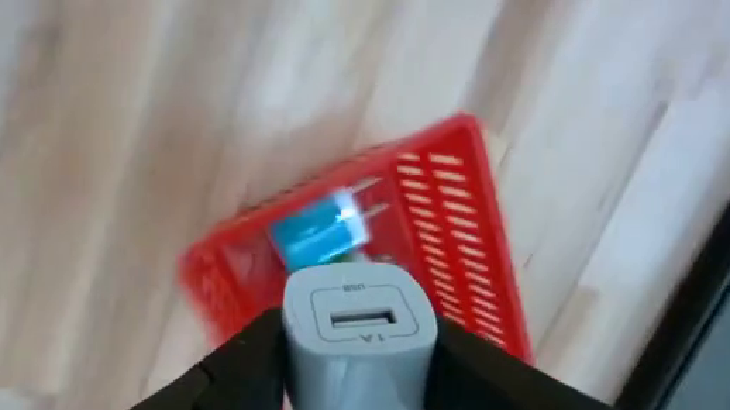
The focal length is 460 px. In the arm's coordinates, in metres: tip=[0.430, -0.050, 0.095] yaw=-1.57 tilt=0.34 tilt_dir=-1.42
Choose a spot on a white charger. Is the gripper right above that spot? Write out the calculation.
White charger: at (358, 316)
Spot straight below the gripper: (350, 326)
Offset right in the picture ≈ -0.006 m
Offset up in the picture ≈ 0.011 m
Picture right, in the arm's axes = (cos(yaw), sin(yaw)) = (cos(-1.57), sin(-1.57)) = (0.001, -1.000)
Picture up, in the arm's axes = (-sin(yaw), cos(yaw)) = (1.000, 0.001)
Move = offset right × picture right + offset up × picture up = -0.006 × (0.001, -1.000) + 0.011 × (1.000, 0.001) = (0.011, 0.006) m
Target = tip + move = (0.430, -0.050) + (0.011, 0.006) = (0.441, -0.044) m
Length of the move = √(0.011² + 0.006²) = 0.013 m
Lined up (within 0.02 m)? 0.013 < 0.02, so yes
